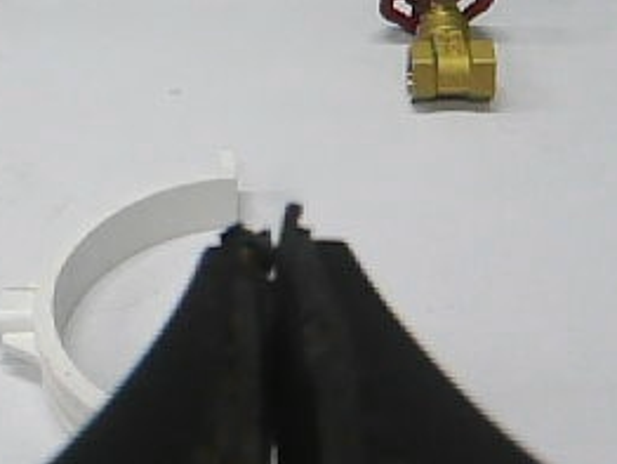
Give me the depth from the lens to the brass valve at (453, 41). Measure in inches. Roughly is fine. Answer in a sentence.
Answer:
From the viewpoint of this photo, the brass valve at (453, 41) is 18 inches away.
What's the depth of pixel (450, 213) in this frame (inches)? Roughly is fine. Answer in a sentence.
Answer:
The camera is separated from pixel (450, 213) by 17 inches.
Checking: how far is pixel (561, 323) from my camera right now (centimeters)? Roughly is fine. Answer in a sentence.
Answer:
Measured from the camera, pixel (561, 323) is 38 centimeters away.
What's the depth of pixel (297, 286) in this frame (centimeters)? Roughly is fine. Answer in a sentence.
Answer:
The z-distance from the camera to pixel (297, 286) is 11 centimeters.
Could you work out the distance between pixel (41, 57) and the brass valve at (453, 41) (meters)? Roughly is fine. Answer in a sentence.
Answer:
The actual distance between pixel (41, 57) and the brass valve at (453, 41) is close to 0.18 meters.
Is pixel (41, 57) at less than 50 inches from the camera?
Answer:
yes
